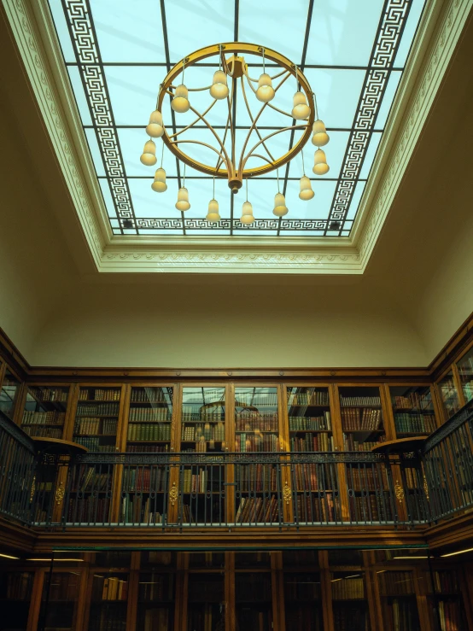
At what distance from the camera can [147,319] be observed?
8.05m

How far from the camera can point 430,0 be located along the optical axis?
177 inches

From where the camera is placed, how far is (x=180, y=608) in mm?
4754

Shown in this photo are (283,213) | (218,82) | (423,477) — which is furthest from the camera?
(423,477)

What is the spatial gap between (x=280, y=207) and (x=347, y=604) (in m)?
3.54

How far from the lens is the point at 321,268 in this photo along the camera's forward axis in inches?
294

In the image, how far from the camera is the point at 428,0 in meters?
4.51

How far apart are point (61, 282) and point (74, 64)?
324cm

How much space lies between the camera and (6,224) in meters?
5.89

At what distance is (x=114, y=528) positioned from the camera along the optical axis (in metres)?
5.75

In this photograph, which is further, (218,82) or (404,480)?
(404,480)

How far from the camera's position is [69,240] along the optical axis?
6.77 metres

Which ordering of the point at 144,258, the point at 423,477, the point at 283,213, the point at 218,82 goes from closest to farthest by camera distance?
the point at 218,82
the point at 283,213
the point at 423,477
the point at 144,258

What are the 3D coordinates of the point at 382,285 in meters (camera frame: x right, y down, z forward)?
(2.12, -0.44, 7.79)

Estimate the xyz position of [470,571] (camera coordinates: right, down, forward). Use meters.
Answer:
(2.61, 2.85, 5.95)

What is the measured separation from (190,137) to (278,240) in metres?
2.03

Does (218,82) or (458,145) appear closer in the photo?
(218,82)

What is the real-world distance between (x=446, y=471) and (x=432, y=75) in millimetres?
3709

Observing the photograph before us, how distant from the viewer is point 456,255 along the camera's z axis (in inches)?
244

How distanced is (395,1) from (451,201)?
2109 mm

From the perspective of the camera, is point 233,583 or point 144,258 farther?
point 144,258

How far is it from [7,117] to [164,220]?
2.59 m

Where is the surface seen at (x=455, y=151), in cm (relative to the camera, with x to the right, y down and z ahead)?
(215, -161, 526)
